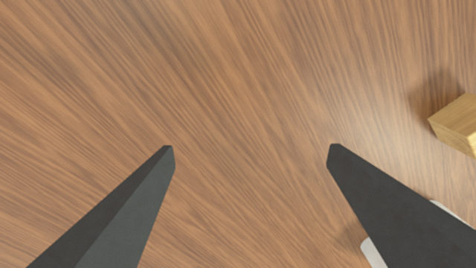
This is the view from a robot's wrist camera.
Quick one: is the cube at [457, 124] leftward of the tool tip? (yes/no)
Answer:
No.
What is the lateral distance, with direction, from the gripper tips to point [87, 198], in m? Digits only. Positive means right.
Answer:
-0.170
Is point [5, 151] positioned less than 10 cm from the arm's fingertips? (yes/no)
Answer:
No.
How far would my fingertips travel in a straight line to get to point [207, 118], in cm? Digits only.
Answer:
6.7
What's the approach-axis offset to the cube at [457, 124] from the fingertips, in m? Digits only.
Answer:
0.048
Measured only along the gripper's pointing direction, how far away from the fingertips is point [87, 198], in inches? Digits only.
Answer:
2.2
